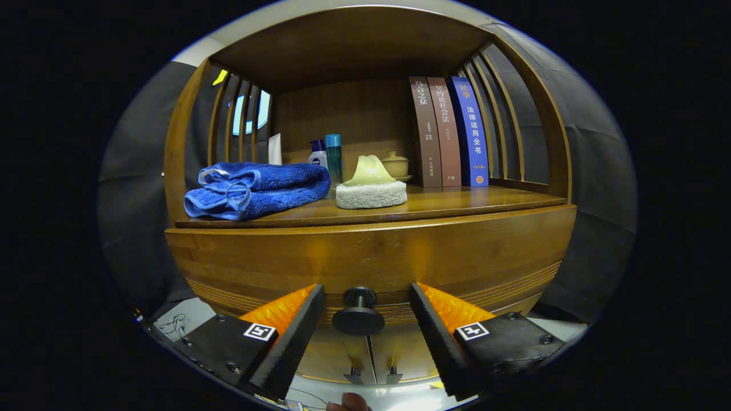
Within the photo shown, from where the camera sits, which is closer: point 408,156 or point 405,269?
point 405,269

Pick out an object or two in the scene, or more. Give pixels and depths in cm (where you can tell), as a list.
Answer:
- teal cylindrical bottle (333, 157): 39.4 cm
- round dark drawer knob (358, 313)

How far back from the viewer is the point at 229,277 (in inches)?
5.44

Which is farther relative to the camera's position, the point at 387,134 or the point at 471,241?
the point at 387,134

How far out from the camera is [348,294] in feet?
0.43

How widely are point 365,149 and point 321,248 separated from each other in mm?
391

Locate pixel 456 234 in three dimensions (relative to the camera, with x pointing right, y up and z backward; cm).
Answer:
(6.5, -1.8, -12.9)

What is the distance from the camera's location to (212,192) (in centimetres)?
16.9

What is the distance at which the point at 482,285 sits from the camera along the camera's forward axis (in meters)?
0.14

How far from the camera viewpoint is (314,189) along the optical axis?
10.15 inches

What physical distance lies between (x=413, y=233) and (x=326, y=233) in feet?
0.20

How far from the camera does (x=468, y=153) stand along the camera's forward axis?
286 millimetres

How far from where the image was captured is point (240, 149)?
1.034 feet

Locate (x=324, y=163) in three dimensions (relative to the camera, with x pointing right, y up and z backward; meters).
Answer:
(-0.105, 0.132, -0.411)

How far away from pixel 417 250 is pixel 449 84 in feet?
1.21

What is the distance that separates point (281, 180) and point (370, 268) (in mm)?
150

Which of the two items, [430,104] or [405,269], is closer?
[405,269]

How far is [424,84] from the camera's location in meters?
0.27
